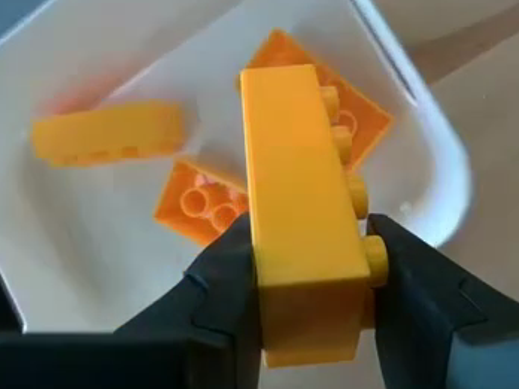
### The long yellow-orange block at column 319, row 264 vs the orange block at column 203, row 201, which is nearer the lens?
Closer: the long yellow-orange block

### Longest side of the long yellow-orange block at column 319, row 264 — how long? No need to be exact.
It's 7 cm long.

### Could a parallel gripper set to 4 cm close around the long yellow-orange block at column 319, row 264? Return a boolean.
True

